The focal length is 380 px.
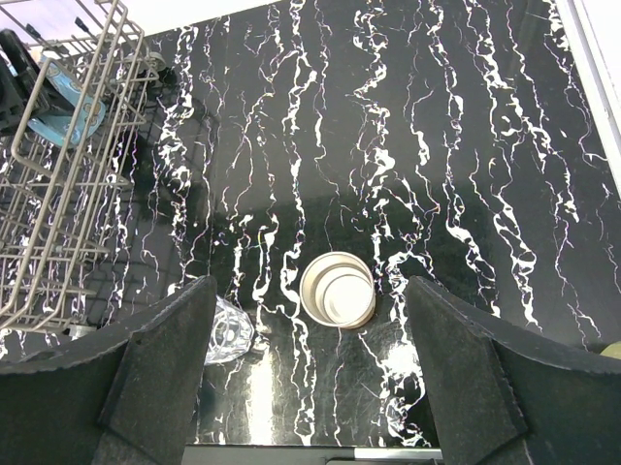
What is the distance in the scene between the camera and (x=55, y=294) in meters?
0.584

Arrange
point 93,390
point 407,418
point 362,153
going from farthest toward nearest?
point 362,153 > point 407,418 > point 93,390

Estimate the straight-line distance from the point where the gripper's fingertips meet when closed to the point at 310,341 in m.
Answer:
0.334

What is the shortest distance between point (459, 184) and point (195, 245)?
14.61 inches

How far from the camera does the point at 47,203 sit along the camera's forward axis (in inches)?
17.15

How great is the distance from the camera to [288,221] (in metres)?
0.524

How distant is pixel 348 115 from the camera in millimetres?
555

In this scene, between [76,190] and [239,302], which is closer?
[239,302]

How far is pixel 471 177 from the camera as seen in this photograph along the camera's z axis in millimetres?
479

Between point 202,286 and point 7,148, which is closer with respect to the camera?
point 202,286

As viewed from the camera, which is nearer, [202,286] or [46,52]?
[202,286]

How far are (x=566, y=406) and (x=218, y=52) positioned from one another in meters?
0.733

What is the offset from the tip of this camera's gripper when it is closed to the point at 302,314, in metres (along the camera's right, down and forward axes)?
(-0.013, 0.078, 0.328)

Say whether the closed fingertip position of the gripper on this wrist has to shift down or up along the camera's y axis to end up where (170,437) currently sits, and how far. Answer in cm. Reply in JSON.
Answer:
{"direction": "down", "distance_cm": 3.6}

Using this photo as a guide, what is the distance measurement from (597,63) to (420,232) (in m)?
0.318

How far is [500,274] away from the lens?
17.10 inches

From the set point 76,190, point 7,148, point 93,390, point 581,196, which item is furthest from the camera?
point 7,148

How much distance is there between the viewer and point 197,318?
0.126 meters

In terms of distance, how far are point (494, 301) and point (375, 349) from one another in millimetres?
145

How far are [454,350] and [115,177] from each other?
66.0cm

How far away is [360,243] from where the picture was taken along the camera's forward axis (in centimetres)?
48.8

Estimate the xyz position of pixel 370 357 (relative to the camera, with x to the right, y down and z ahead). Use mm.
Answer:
(65, 141, 441)

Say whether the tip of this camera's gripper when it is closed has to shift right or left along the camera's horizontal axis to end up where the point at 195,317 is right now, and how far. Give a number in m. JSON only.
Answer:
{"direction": "left", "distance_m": 0.037}

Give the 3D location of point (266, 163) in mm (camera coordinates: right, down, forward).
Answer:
(-71, -109, 564)

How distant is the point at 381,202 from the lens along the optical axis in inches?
19.63

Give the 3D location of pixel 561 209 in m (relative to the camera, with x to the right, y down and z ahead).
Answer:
(0.289, -0.031, 0.440)

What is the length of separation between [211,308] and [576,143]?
1.638 ft
